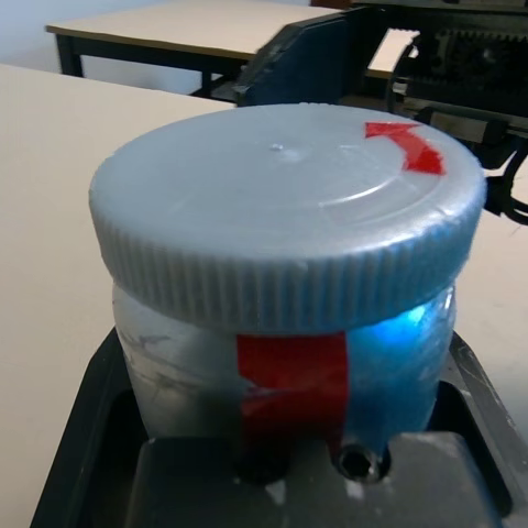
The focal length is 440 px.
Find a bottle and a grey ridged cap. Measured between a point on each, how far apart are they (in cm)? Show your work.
Bottle: pixel (285, 242), depth: about 5.5 cm
Grey ridged cap: pixel (283, 219), depth: about 5.9 cm
Difference across the image: about 0.3 cm
Depth difference = 5.9 - 5.5 = 0.4 cm
Distance = sqrt(difference across the image^2 + depth difference^2) = sqrt(0.3^2 + 0.4^2) = 0.5 cm
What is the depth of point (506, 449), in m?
0.069
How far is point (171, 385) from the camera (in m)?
0.071
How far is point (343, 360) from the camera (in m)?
0.063
